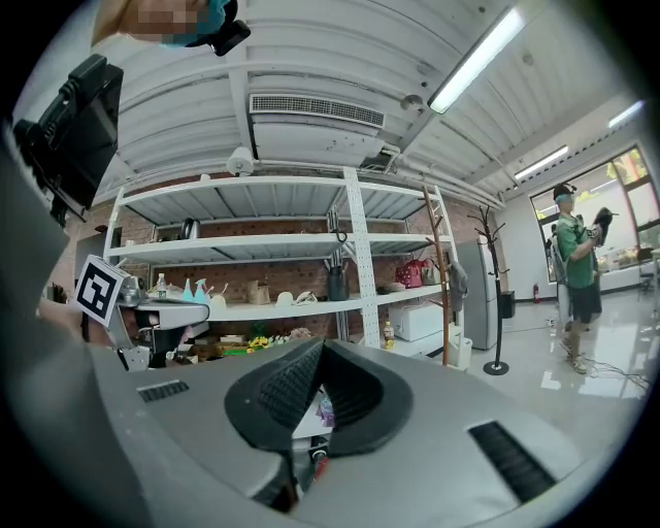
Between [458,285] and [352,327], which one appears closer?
[458,285]

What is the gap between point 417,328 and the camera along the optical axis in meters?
1.083

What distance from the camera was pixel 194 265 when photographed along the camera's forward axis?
1260 mm

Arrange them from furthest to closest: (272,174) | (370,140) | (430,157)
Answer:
(430,157) → (272,174) → (370,140)

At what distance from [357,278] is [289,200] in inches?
40.13

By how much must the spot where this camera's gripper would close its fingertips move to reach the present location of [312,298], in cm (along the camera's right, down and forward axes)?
(-8.7, 16.3, 84.7)

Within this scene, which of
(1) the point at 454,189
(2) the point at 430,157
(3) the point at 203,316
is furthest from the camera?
(1) the point at 454,189

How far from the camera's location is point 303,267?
5.037 feet

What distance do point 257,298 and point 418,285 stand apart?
1272mm

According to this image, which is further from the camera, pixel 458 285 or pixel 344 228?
pixel 344 228

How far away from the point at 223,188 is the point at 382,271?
1694 millimetres

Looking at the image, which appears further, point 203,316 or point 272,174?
point 272,174

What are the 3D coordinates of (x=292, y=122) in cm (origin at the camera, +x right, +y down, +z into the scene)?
(-33.3, -132.4, 113.7)

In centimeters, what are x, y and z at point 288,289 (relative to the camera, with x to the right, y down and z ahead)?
(-38.7, 24.7, 147.7)

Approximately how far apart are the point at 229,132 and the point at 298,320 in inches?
86.49

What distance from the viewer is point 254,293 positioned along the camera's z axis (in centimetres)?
106.9

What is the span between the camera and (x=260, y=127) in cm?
106.4

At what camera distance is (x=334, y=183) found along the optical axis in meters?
1.015

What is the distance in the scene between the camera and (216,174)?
1.453 meters

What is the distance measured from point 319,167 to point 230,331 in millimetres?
1957

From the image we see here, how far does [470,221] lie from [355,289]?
3.041 m

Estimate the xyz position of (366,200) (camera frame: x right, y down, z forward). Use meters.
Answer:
(0.351, -0.578, 1.339)

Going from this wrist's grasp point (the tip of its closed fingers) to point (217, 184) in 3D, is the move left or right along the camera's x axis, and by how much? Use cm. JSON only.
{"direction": "left", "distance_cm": 71.1}

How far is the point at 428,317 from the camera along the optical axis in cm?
112.2

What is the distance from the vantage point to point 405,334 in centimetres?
111.1

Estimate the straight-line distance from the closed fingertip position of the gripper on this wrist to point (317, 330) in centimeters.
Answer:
150.2

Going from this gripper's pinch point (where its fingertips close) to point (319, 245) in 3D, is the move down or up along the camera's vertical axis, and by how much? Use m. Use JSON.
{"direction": "up", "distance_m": 0.175}
